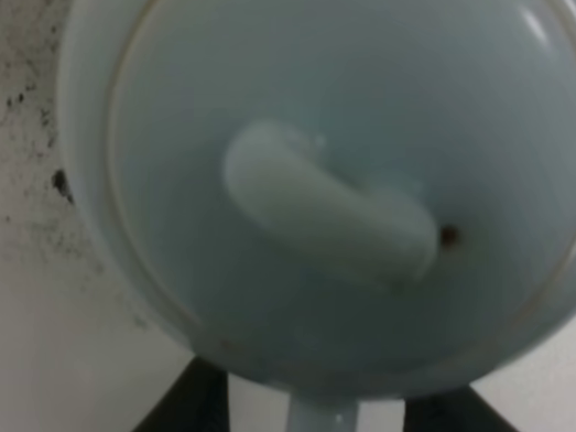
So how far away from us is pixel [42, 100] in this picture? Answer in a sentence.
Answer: I'd say 0.144 meters.
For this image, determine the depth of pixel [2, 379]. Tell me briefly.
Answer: Around 0.172 meters.
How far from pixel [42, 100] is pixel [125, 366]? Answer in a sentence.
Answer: It's about 0.066 meters.
